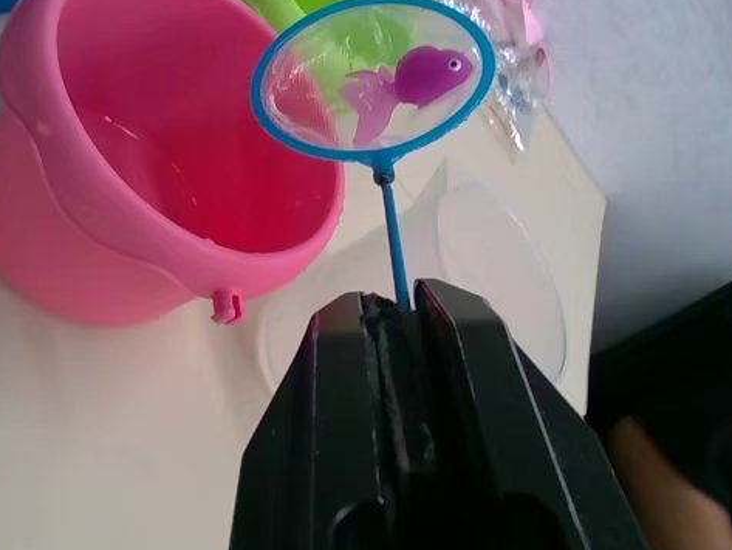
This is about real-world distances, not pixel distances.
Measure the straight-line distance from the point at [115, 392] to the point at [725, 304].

~766 millimetres

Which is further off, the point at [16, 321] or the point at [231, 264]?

the point at [16, 321]

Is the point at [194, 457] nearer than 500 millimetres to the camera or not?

yes

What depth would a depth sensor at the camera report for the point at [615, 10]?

~691 millimetres

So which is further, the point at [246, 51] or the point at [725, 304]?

the point at [725, 304]

